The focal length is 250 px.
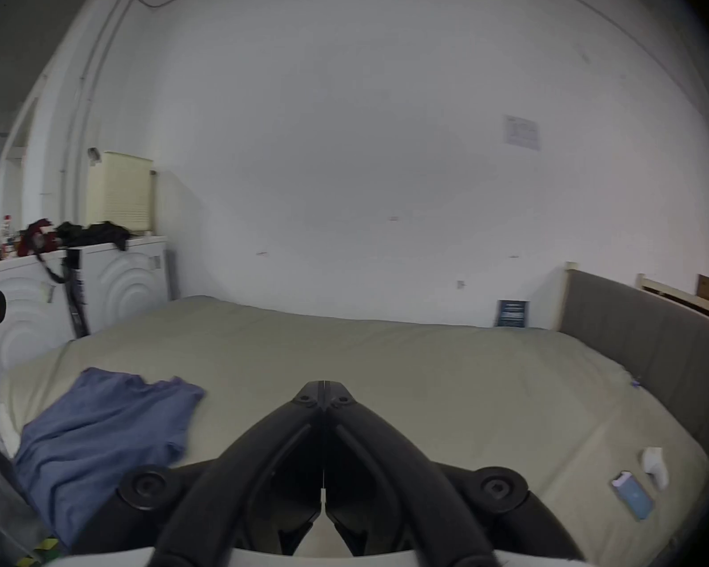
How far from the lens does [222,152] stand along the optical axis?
111.1 centimetres

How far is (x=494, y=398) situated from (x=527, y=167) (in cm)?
107.0

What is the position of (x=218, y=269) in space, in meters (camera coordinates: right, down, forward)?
(-0.741, -0.072, 1.247)

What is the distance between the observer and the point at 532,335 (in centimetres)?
95.7

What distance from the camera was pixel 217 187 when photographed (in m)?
1.154

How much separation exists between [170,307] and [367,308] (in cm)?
96.0

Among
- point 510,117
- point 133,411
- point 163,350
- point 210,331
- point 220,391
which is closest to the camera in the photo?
point 133,411

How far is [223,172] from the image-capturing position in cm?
113.4

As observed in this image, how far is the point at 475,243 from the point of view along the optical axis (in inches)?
42.84

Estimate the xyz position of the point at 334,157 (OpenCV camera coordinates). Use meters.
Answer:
(-0.082, -0.581, 1.073)

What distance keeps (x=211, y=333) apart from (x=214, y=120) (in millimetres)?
1172

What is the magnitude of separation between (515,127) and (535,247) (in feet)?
1.988

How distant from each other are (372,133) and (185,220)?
1133 mm

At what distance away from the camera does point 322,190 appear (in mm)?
1109

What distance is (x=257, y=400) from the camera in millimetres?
522

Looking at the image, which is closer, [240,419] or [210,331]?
[240,419]

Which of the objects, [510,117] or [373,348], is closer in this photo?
[373,348]

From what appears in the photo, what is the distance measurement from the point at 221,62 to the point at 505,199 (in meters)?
1.780

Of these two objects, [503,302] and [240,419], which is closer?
[240,419]

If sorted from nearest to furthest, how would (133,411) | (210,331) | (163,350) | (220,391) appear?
(133,411) → (220,391) → (163,350) → (210,331)

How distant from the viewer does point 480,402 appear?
21.67 inches

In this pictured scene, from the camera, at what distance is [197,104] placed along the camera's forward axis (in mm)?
1054

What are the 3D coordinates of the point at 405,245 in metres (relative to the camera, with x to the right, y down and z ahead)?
(0.232, -0.171, 1.123)
